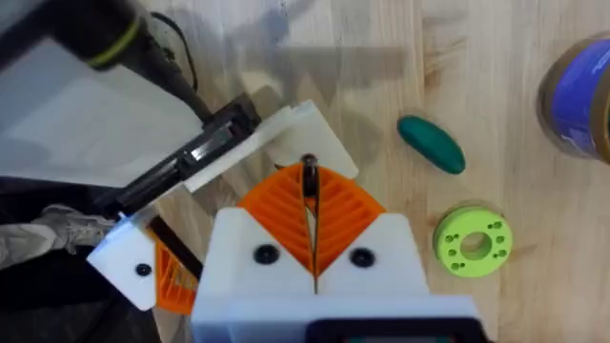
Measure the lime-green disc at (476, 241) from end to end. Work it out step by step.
Physical span: about 9.2 cm
Edges: (433, 241), (512, 241)
Apparent span = 512 - 433 = 79 px
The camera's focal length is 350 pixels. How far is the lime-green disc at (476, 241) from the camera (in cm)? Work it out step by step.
Depth = focal length * physical span / apparent span = 350 * 9.2 / 79 = 40.8 cm
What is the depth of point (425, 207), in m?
0.416
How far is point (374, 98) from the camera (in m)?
0.378
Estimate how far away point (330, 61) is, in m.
0.366
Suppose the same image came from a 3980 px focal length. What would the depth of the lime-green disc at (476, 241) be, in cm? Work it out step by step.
Depth = focal length * physical span / apparent span = 3980 * 9.2 / 79 = 463.5 cm
